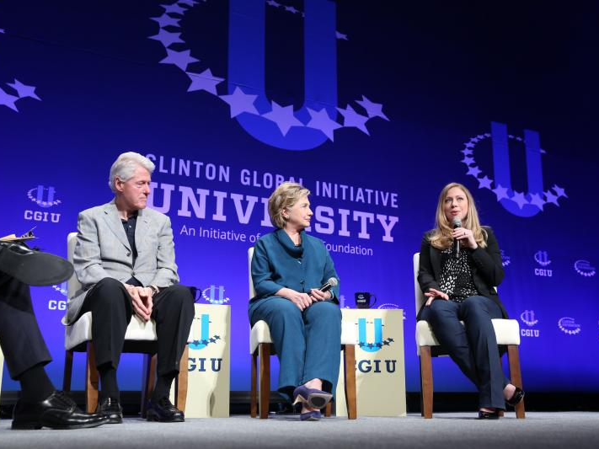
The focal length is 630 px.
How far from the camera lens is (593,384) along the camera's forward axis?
4788mm

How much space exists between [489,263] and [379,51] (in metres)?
2.19

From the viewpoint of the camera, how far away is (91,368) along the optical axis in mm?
2370

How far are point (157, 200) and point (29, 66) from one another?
99 centimetres

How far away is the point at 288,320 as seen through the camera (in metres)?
2.57

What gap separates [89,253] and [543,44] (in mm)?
4415

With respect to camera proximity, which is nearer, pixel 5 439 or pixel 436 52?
pixel 5 439

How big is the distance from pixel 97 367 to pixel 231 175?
1872 millimetres

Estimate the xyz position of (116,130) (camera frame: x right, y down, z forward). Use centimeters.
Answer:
(-104, -53, 363)

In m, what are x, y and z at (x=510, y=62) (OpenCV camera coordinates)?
(1.71, -1.32, 5.17)

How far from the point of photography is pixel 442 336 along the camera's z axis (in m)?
2.81

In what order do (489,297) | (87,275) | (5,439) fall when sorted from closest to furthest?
(5,439) < (87,275) < (489,297)

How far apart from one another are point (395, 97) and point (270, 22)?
1.06 meters

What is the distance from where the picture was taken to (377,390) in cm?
337

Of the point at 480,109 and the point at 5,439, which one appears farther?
the point at 480,109

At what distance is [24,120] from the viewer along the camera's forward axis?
11.1 ft

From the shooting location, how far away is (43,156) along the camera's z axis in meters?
3.41

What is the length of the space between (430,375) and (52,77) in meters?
2.54

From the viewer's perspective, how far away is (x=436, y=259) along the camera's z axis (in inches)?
123

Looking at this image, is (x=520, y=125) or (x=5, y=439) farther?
(x=520, y=125)

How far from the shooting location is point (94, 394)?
2.38 metres

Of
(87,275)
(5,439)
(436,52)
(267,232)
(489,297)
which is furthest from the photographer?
(436,52)

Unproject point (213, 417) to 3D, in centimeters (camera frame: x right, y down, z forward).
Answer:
(-41, 92, 302)
